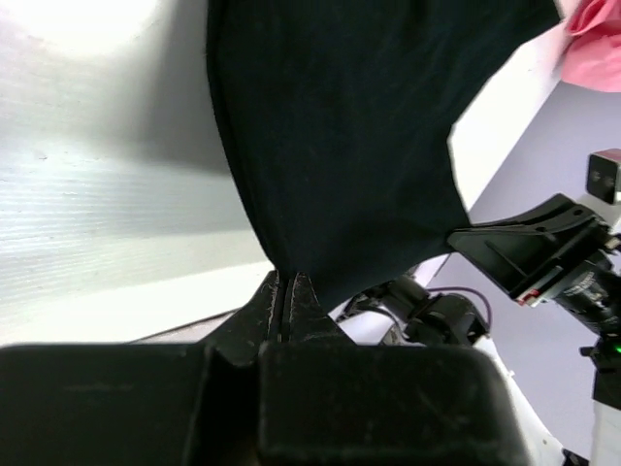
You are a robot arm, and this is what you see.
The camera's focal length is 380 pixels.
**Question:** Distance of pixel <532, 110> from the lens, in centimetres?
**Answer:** 60.7 centimetres

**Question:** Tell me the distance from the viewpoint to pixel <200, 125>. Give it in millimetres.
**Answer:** 189 millimetres

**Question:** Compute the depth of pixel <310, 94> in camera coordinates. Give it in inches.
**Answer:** 8.4 inches

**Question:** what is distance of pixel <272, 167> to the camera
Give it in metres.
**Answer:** 0.218 metres

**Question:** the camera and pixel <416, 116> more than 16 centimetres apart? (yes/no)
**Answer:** Yes

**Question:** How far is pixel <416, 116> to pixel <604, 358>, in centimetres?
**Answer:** 30.4 centimetres

